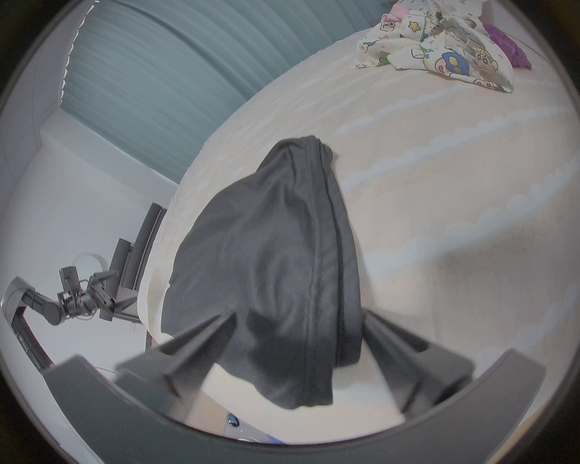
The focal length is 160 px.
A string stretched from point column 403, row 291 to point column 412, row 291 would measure 0.5 cm.
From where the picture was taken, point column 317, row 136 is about 18.5 cm away.
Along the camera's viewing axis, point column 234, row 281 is 16.2 cm out.
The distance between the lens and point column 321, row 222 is 12.6 cm.
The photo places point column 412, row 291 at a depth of 7.2 cm.
